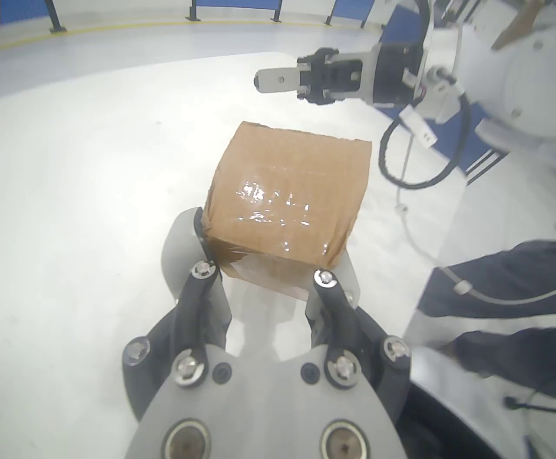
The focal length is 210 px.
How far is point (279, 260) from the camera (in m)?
0.100
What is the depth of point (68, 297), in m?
0.162
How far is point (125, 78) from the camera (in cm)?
34.6
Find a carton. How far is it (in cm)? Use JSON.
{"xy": [289, 191], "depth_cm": 10.5}
